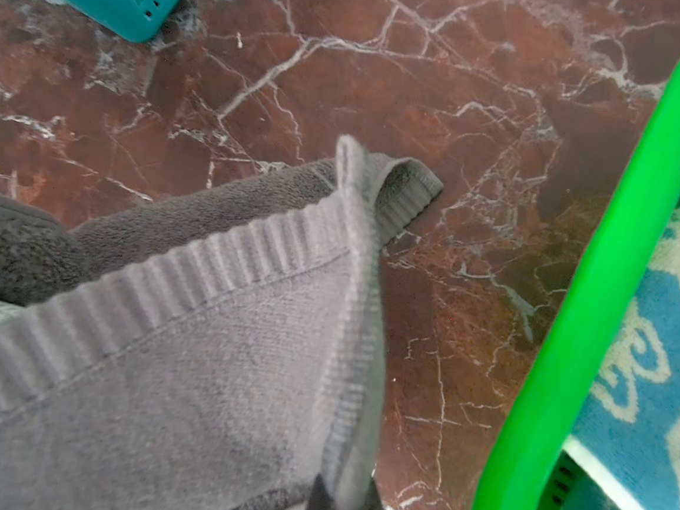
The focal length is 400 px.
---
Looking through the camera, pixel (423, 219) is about 0.24 m away.
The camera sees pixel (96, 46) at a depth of 0.32 m.
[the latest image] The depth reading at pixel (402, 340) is 0.22 m.
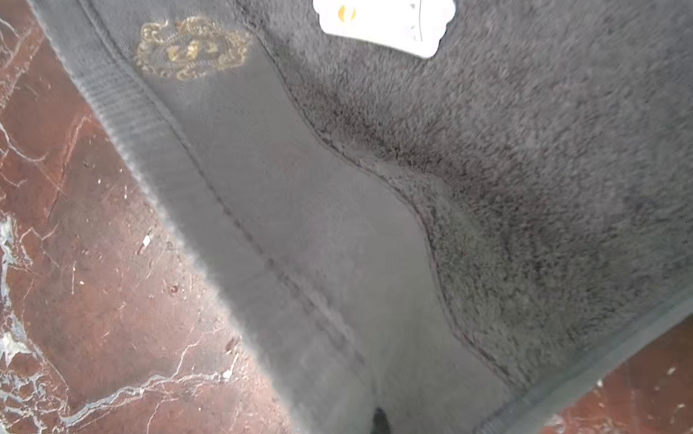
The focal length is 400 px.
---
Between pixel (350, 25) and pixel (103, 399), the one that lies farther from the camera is pixel (103, 399).
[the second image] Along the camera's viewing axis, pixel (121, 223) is 0.23 m out.
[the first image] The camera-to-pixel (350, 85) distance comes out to 0.27 m.
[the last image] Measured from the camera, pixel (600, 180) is 0.16 m away.
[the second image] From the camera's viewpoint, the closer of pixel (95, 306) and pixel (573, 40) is pixel (573, 40).
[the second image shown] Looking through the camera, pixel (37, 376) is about 0.25 m away.
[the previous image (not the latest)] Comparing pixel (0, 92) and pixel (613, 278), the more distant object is pixel (0, 92).
